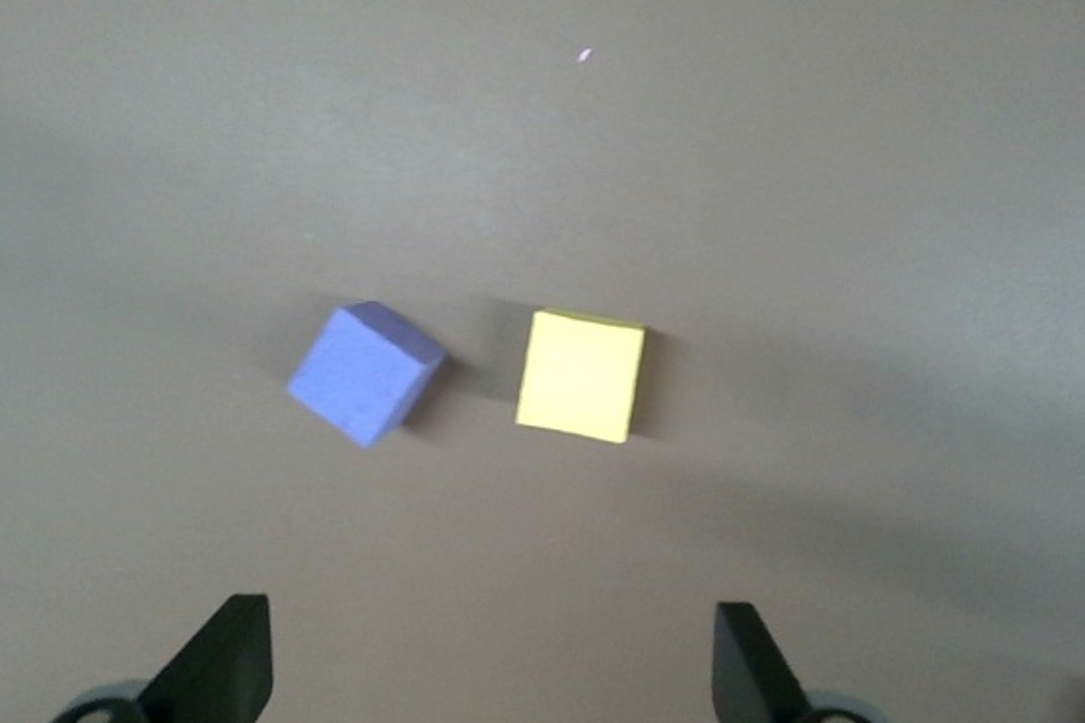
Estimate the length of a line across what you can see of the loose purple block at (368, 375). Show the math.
True size ≈ 7.9 cm
Endpoints: (333, 425), (408, 321)
Size in the image = √((408 - 333)² + (425 - 321)²) = 128 px
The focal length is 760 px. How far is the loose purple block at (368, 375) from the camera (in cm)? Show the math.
Depth = focal length · true size / size in the image = 760 · 7.9 / 128 = 46.9 cm
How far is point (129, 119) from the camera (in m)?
0.494
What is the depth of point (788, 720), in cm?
11.3
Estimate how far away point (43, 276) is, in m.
0.515
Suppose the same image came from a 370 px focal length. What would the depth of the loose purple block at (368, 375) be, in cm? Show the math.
Depth = focal length · true size / size in the image = 370 · 7.9 / 128 = 22.8 cm
